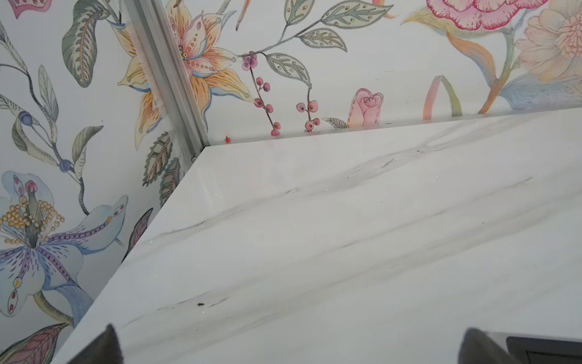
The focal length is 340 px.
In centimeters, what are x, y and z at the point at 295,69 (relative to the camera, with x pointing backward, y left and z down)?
(-49.0, -0.7, -15.4)

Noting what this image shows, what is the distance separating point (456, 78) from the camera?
1.500 ft

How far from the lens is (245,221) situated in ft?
1.197

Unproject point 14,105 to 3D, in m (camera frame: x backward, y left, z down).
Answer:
(-0.311, 0.254, -0.066)

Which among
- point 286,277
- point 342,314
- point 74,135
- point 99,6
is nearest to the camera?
point 342,314

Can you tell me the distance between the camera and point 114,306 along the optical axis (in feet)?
1.013

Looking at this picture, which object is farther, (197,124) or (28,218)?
(197,124)

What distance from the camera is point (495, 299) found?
9.48 inches

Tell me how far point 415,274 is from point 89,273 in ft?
1.113

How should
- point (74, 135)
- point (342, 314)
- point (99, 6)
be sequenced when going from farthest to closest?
point (99, 6) → point (74, 135) → point (342, 314)

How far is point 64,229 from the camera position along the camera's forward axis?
35.9 centimetres

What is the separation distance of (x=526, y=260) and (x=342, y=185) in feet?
0.575

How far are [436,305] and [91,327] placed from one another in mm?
274

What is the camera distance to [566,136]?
14.29 inches

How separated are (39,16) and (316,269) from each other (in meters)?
0.353

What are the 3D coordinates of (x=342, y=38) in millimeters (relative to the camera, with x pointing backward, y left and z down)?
(-457, -70, -184)

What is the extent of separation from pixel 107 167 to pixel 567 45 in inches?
22.87

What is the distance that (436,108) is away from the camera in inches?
18.99

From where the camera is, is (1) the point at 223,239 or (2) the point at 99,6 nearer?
(1) the point at 223,239

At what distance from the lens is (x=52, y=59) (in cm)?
34.6

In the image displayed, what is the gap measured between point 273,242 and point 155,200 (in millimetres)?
244

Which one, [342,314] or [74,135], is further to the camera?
[74,135]

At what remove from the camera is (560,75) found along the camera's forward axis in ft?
1.417
